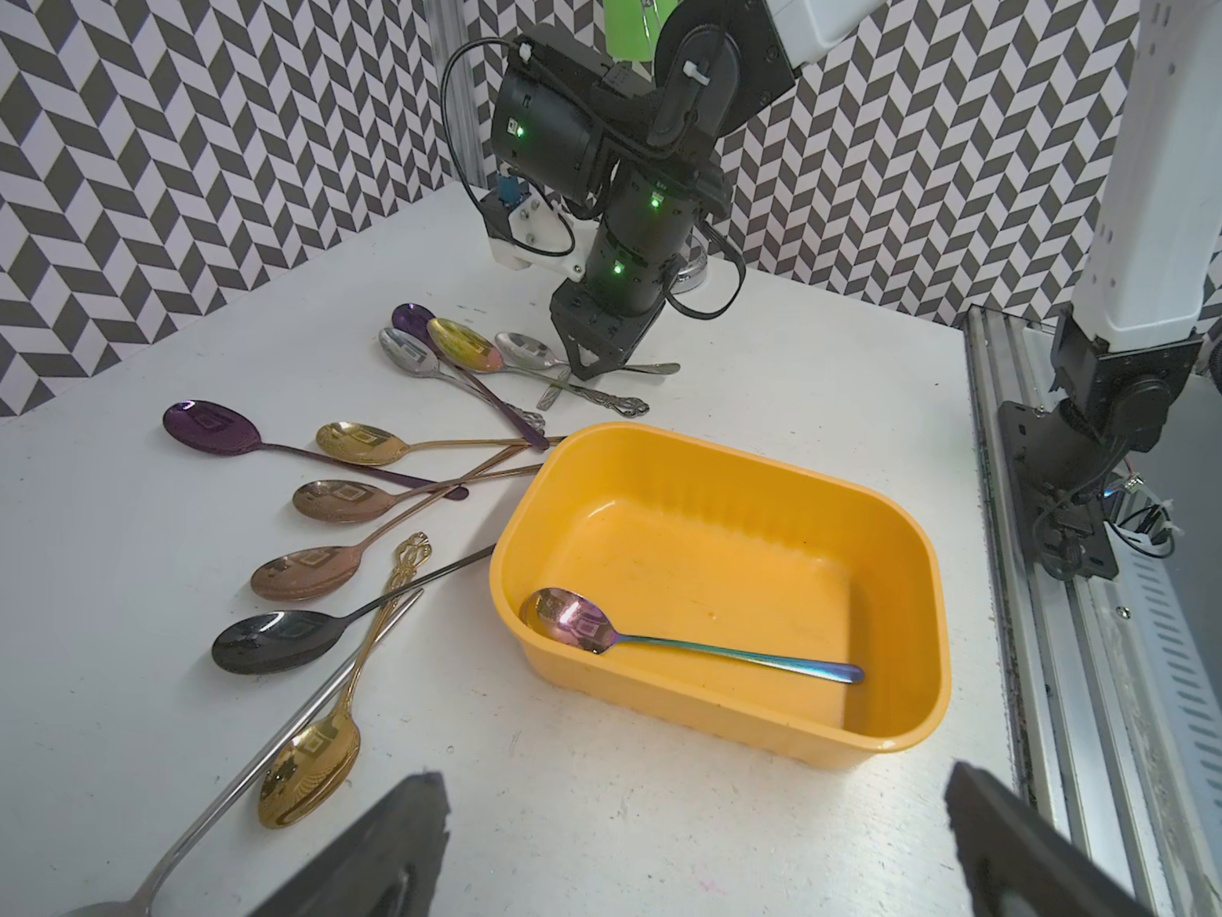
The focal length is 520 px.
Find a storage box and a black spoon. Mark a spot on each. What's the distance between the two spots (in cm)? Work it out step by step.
Storage box: pixel (731, 550), depth ≈ 37.4 cm
Black spoon: pixel (276, 641), depth ≈ 27.5 cm
Offset in the image plane ≈ 25.4 cm
Depth offset = 37.4 - 27.5 = 9.9 cm
Total distance = sqrt(offset in the image plane^2 + depth offset^2) = sqrt(25.4^2 + 9.9^2) = 27.3 cm
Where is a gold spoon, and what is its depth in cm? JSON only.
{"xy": [307, 573], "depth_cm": 30.8}
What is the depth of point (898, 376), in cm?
55.1
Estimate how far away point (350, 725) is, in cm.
26.5
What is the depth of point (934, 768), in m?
0.298
